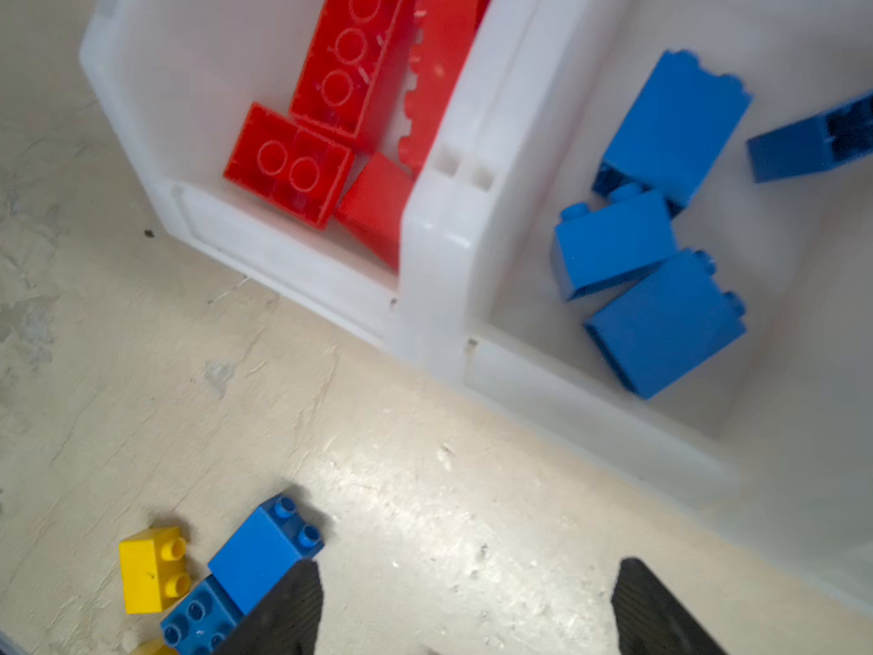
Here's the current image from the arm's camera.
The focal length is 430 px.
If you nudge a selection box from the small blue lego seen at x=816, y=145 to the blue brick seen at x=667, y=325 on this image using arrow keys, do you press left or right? Left
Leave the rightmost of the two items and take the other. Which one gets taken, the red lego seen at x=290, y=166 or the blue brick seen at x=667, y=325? The red lego
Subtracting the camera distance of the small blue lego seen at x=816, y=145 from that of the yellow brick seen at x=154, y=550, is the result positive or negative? Positive
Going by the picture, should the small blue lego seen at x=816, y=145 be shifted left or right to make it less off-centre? Left
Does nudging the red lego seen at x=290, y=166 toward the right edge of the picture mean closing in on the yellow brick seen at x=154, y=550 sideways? No
